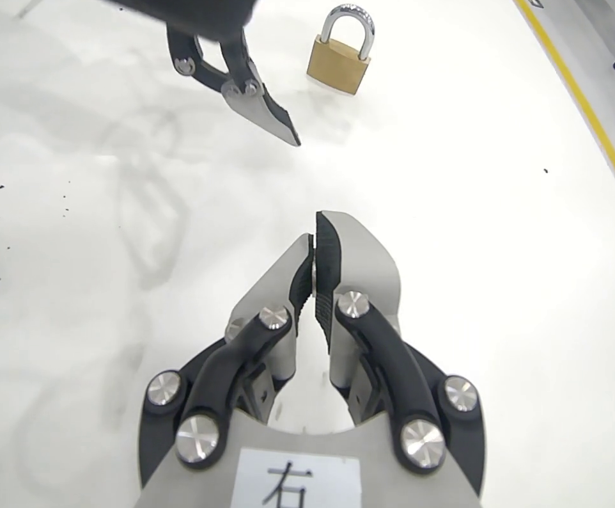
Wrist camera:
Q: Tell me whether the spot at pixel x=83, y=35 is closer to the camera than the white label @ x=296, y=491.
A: No.
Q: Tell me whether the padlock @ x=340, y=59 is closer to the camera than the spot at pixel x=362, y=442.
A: No.
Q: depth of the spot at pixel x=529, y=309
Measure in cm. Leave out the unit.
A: 21.9
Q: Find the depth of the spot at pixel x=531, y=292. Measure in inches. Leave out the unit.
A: 8.8
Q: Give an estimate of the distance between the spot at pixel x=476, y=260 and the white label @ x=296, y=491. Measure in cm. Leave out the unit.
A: 21.3
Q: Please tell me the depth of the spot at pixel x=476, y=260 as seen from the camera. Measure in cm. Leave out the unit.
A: 22.1
